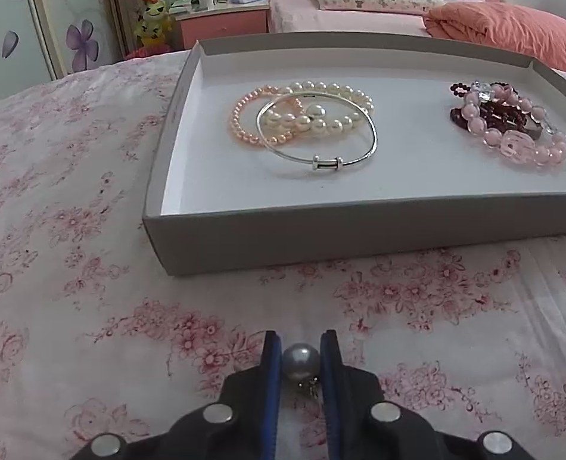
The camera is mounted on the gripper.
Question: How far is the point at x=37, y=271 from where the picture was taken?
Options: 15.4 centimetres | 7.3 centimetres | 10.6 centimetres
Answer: 15.4 centimetres

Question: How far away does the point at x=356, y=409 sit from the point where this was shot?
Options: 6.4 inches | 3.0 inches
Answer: 3.0 inches

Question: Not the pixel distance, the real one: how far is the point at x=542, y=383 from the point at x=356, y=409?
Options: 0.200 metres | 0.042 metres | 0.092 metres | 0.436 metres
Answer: 0.092 metres

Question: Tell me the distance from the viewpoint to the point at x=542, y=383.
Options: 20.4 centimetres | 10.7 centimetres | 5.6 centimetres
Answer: 10.7 centimetres

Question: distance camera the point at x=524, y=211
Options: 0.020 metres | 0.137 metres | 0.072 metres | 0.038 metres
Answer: 0.137 metres

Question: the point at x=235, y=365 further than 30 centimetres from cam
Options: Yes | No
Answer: No

